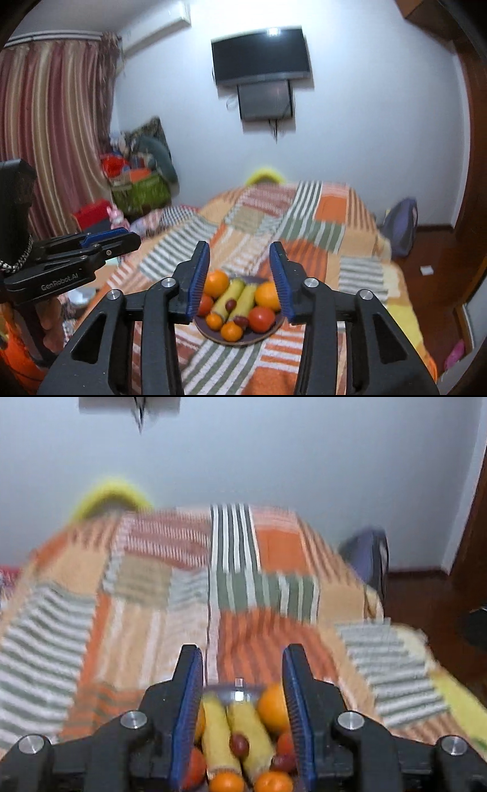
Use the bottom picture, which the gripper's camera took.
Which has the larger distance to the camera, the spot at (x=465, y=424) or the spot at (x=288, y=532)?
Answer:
spot at (x=465, y=424)
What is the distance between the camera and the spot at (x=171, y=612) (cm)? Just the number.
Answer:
57.5
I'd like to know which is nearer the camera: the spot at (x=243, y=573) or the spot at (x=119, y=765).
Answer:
spot at (x=119, y=765)
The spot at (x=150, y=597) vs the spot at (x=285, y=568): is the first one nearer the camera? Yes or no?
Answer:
Yes.
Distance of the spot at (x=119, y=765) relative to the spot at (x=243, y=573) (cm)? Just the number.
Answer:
61.6
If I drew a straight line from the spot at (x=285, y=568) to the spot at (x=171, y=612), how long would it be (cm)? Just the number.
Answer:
26.7
